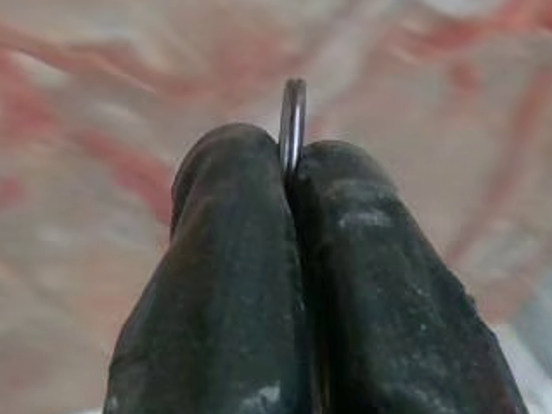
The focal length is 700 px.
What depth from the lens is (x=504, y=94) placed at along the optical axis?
46.6 centimetres

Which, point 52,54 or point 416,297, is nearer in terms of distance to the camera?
point 416,297

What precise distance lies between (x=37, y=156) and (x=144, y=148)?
2.26 inches

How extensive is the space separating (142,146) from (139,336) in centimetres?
32.6

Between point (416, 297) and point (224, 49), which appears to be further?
point (224, 49)

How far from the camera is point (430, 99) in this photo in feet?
1.449

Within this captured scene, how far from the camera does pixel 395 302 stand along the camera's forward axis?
6.2 centimetres

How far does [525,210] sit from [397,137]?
198 mm

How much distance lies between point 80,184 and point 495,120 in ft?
0.929

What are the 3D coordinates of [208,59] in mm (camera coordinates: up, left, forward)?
(75, 35, 351)

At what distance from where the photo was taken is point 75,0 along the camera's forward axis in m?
0.298

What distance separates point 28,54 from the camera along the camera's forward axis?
30.9 centimetres

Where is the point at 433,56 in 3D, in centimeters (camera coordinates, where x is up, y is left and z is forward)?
(8.9, -9.3, 41.3)

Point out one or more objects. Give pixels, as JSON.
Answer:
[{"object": "thin metal key ring", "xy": [291, 122]}]

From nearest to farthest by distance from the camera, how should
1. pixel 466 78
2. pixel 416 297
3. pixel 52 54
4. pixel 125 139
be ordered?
pixel 416 297
pixel 52 54
pixel 125 139
pixel 466 78

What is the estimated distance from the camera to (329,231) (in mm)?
71

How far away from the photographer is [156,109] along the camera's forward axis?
36.2cm

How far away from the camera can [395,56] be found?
15.77 inches
